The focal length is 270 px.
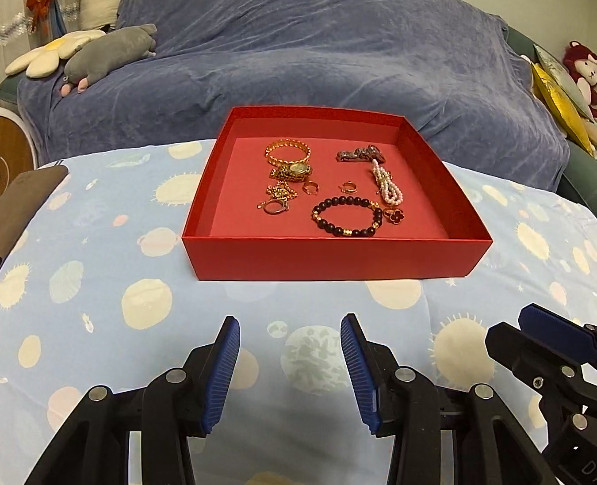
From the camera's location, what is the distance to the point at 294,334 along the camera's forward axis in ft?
0.60

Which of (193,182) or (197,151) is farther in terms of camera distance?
(197,151)

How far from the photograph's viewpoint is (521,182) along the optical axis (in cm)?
76.0

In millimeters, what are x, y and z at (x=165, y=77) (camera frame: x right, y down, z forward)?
(-397, -509, 651)

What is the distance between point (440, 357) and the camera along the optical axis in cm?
17.3

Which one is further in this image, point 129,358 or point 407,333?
point 407,333

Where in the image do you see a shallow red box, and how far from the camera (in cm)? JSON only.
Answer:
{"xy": [334, 259], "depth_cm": 19.2}

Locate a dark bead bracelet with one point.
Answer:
(346, 217)

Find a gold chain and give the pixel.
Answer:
[279, 195]

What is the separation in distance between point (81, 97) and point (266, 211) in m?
0.95

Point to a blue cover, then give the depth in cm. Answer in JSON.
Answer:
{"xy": [312, 56], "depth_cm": 74.9}

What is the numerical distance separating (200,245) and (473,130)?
2.934ft

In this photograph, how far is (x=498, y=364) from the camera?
165mm

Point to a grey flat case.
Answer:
(12,219)

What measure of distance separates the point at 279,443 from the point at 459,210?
0.25 metres

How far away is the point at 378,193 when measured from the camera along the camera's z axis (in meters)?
0.29

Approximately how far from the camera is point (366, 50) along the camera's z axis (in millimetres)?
845

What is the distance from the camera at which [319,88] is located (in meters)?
0.67

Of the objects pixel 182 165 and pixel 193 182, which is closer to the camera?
pixel 193 182

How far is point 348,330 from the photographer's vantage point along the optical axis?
10.8 cm

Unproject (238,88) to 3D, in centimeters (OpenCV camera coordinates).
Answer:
(-16.3, -42.9, 66.3)

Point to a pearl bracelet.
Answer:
(388, 184)

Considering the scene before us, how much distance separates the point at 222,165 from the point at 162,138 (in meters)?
0.61
